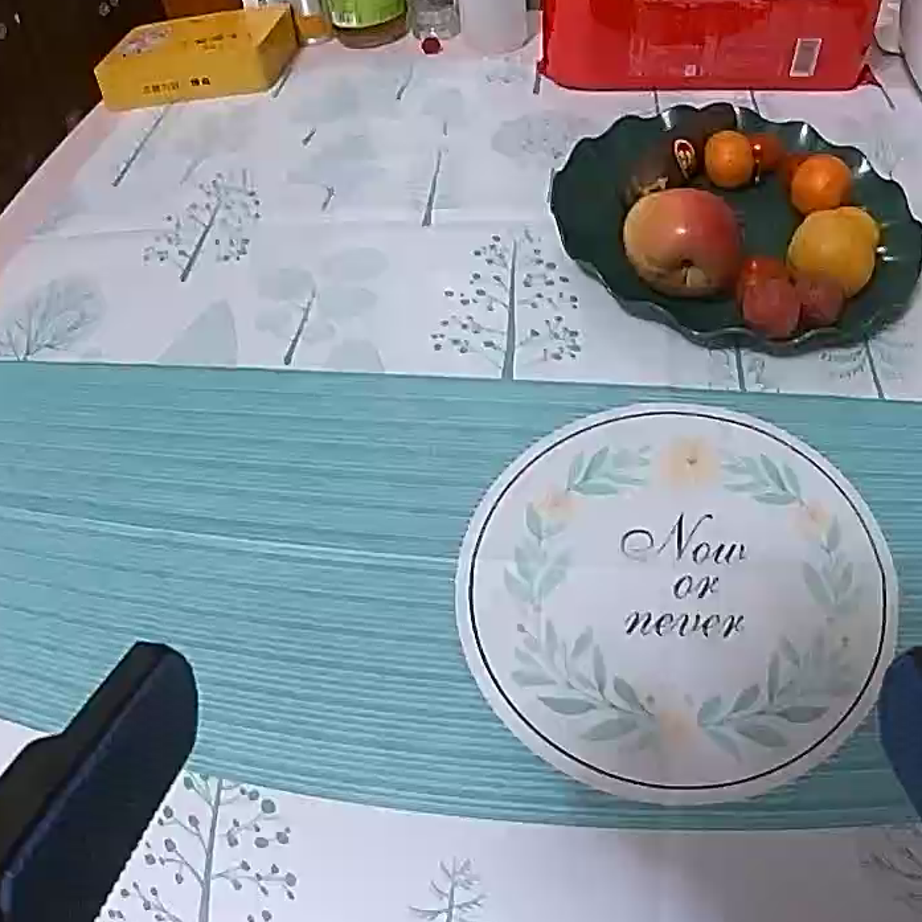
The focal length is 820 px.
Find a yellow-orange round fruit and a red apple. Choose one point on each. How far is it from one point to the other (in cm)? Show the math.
Yellow-orange round fruit: at (823, 179), depth ≈ 48.0 cm
Red apple: at (683, 232), depth ≈ 42.2 cm
Gap across the image ≈ 11.8 cm
Depth gap = 48.0 - 42.2 = 5.8 cm
Distance = √(gap across the image² + depth gap²) = √(11.8² + 5.8²) = 13.1 cm
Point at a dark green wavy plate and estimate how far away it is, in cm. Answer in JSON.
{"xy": [587, 203], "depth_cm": 50.7}
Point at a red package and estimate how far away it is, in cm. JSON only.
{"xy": [632, 11], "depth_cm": 56.2}
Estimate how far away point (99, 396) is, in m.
0.441
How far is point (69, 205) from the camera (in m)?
0.574
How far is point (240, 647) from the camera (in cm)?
34.2
